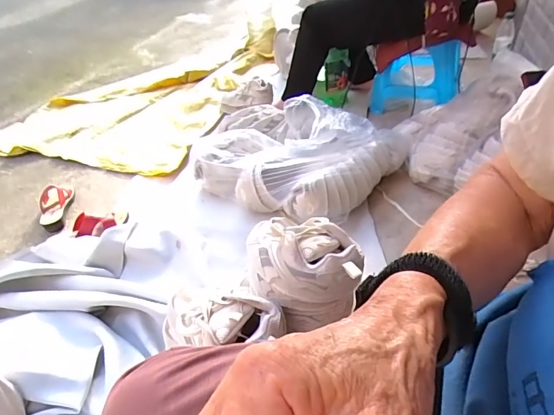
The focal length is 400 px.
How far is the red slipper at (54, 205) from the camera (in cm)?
127.2
